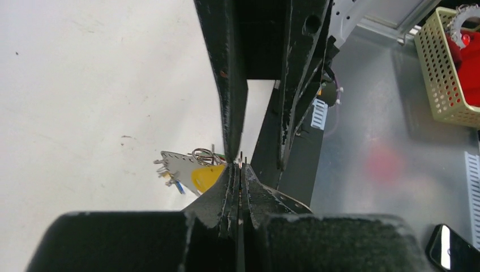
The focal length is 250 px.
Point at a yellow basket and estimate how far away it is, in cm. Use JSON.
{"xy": [452, 110], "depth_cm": 53.4}
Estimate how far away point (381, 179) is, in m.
0.500
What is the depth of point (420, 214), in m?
0.484
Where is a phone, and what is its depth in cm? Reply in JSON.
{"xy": [452, 254], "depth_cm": 45.0}
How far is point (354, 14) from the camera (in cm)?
38.7
